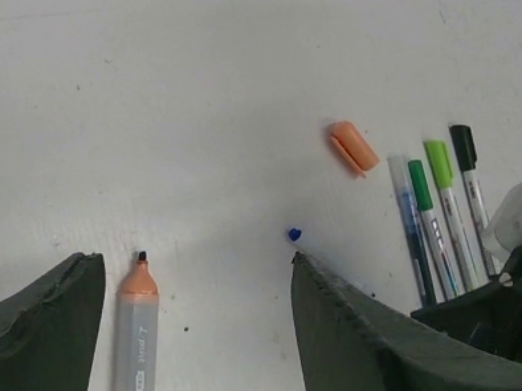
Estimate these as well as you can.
The orange cap at (x=346, y=137): still ahead of the fingertips after they advance 150 mm in the direction they face? Write 1 for yes and 0 for no.
1

which way to nudge the arm for the orange cap at (x=346, y=137), left or right
Reply in plain English.
Right for the orange cap at (x=346, y=137).

